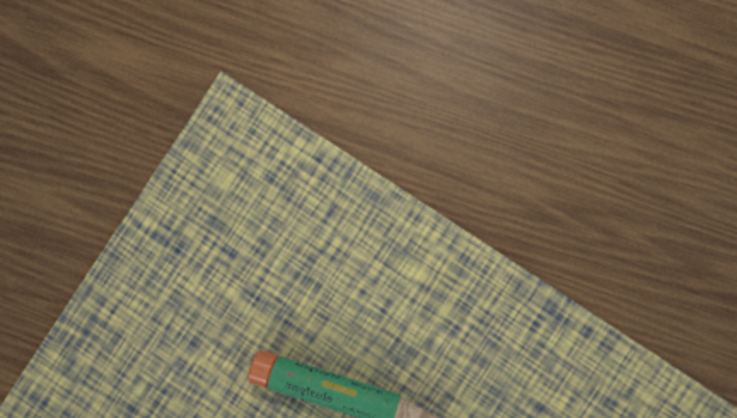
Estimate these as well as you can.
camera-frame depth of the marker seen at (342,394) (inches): 10.0
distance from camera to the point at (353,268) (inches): 10.7
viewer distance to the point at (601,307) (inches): 10.2
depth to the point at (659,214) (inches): 10.2
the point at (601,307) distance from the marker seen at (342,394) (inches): 4.5
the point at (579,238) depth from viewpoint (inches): 10.3
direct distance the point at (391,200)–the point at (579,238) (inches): 3.2
